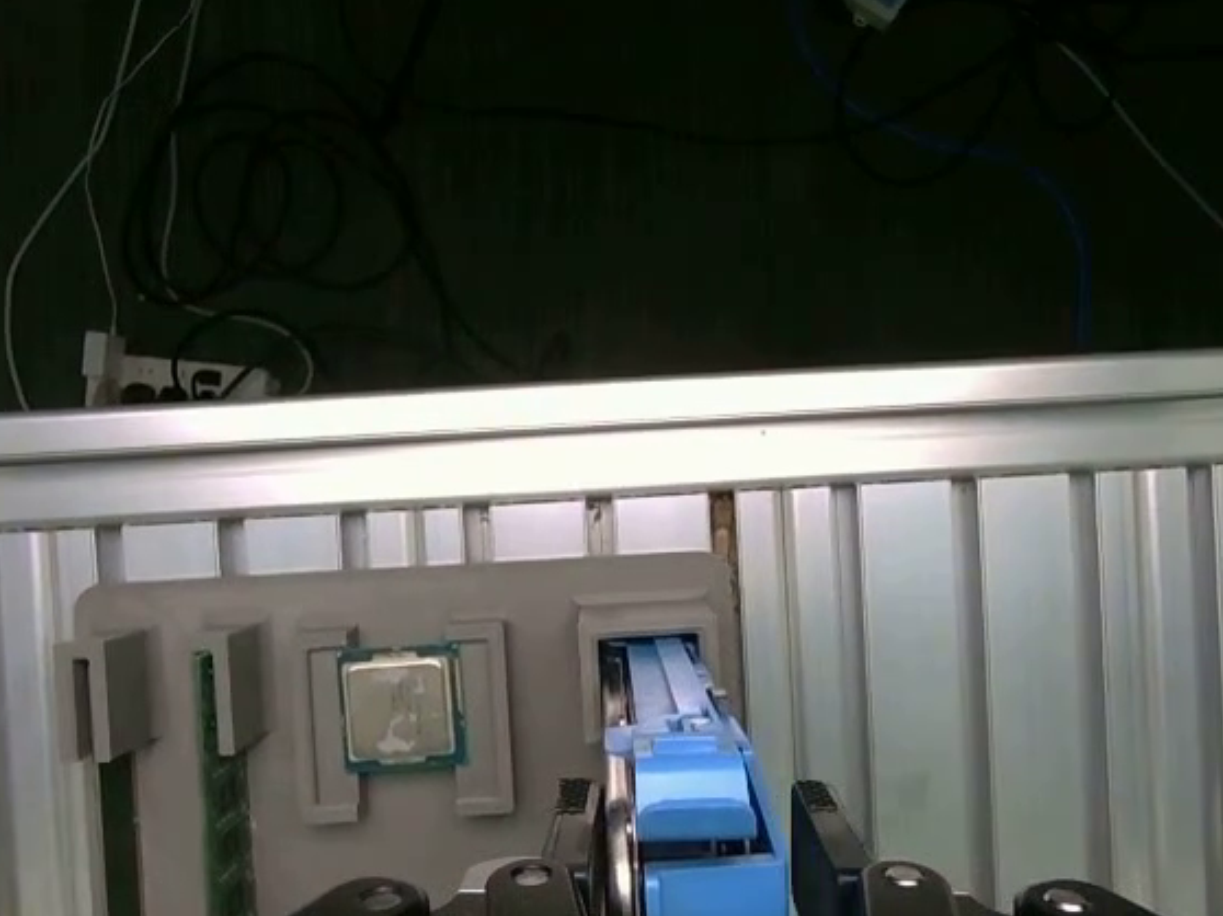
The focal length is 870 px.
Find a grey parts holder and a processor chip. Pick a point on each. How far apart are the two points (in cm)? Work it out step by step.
Grey parts holder: pixel (527, 623), depth ≈ 27.3 cm
Processor chip: pixel (404, 724), depth ≈ 26.1 cm
Difference across the image ≈ 4.6 cm
Depth difference = 27.3 − 26.1 = 1.2 cm
Total distance = √(difference across the image² + depth difference²) = √(4.6² + 1.2²) = 4.8 cm
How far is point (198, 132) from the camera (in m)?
1.101
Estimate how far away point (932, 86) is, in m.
1.125
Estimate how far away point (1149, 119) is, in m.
1.137
